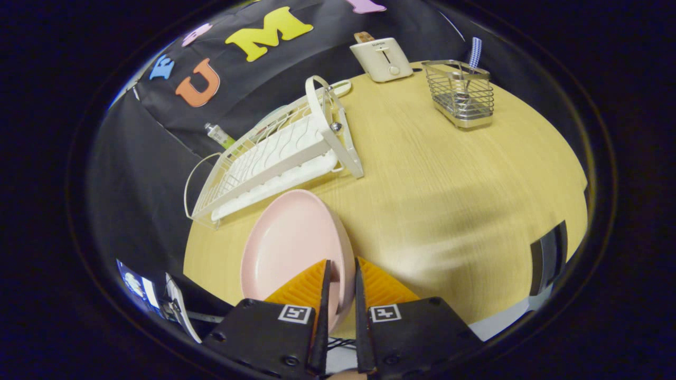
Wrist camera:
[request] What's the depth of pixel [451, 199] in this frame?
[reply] Maybe 15.7 cm.
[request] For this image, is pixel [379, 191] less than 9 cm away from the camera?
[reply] no
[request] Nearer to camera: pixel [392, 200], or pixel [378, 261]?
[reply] The closer one is pixel [378, 261].
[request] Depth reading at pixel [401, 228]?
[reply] About 16.7 cm from the camera.
